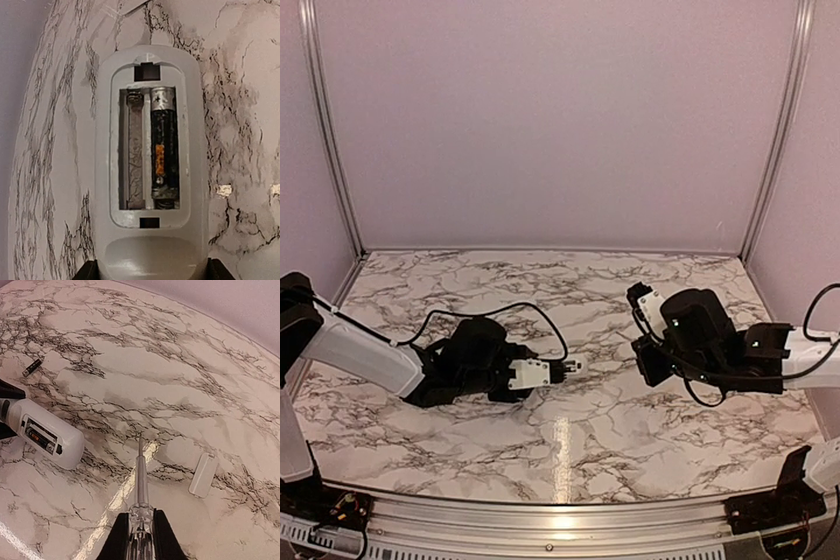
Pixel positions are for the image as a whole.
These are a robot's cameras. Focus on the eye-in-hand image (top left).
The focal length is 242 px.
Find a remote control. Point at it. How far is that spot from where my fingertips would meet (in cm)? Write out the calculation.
Where the fingertips would meet: pixel (152, 272), depth ~ 9.3 cm
Remote control: pixel (153, 253), depth ~ 7.8 cm
Ahead = object depth - fingertip depth = 7.8 - 9.3 = -1.5 cm
Right of the fingertips ~ 0.0 cm
Down from the fingertips ~ -1.6 cm
Total distance = sqrt(ahead**2 + right**2 + down**2) = sqrt((-1.5)**2 + 0.0**2 + (-1.6)**2) = 2.2 cm
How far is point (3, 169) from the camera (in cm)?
46.3
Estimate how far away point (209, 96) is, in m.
0.148
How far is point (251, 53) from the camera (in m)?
0.131
